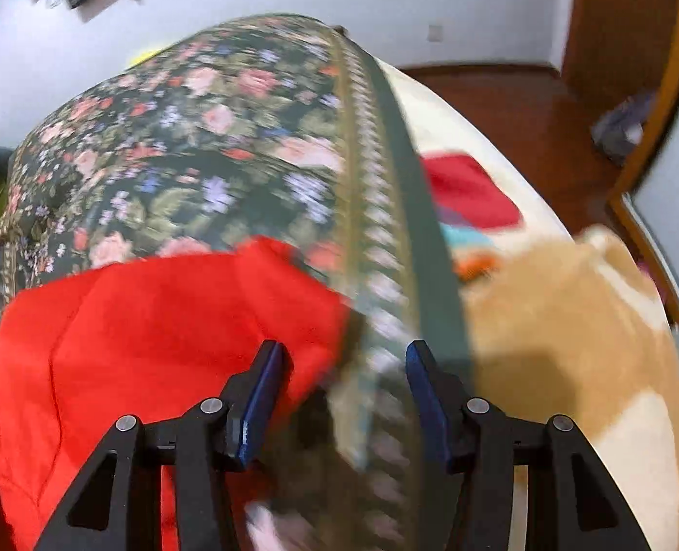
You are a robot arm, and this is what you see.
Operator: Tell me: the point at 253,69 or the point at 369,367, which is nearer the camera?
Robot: the point at 369,367
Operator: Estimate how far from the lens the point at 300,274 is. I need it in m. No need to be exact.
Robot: about 0.13 m
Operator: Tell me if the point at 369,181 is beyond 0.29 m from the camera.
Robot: no
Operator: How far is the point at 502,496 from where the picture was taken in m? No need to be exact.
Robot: about 0.04 m
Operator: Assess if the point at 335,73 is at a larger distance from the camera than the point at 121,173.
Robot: yes
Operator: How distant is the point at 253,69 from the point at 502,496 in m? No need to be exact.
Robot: about 0.42 m
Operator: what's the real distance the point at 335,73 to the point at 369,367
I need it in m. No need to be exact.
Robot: about 0.33 m
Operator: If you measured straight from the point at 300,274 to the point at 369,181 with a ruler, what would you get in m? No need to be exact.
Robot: about 0.10 m
